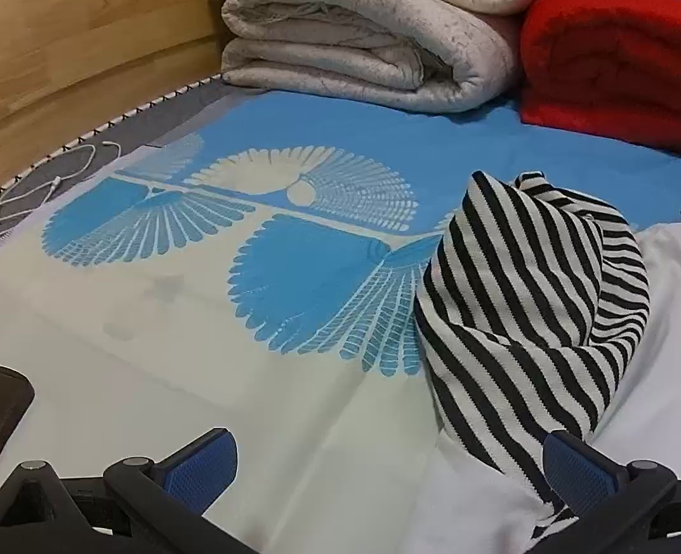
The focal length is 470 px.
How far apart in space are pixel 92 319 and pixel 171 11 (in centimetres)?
73.4

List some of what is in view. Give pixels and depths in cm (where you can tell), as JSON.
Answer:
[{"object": "red blanket", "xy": [679, 79], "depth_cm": 51.1}, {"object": "wooden headboard", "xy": [25, 60], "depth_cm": 57.5}, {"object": "white cable", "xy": [25, 200]}]

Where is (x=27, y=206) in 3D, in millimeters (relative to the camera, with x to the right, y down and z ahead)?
(-431, -105, 544)

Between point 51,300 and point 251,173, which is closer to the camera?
point 51,300

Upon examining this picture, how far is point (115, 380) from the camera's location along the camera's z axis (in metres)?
0.298

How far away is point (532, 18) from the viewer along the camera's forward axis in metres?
0.618

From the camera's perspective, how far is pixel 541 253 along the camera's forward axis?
0.294 meters

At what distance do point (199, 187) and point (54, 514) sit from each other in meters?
0.495

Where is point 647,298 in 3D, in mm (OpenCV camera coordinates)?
(231, 12, 305)

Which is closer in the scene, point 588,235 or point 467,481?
point 467,481

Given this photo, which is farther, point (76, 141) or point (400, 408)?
point (76, 141)

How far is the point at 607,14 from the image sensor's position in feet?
1.691

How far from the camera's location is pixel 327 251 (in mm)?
402

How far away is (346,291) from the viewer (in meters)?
0.355

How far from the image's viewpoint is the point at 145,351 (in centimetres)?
31.9

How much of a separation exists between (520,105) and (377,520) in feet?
2.330

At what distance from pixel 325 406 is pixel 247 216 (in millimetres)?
251

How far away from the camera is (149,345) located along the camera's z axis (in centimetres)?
32.3
